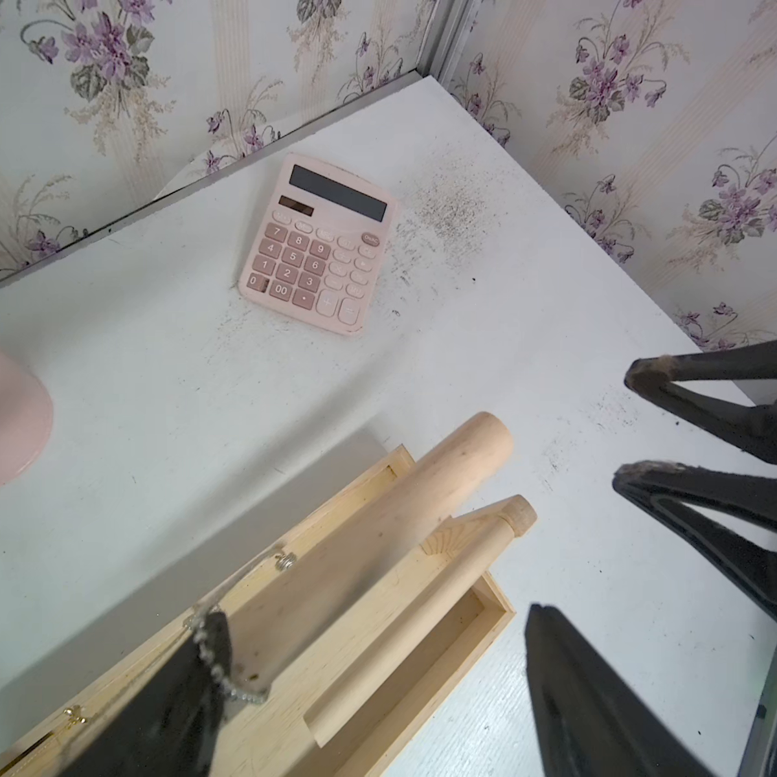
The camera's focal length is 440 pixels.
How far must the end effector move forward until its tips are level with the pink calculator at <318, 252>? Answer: 361 mm
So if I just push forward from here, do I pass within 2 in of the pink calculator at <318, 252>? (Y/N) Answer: N
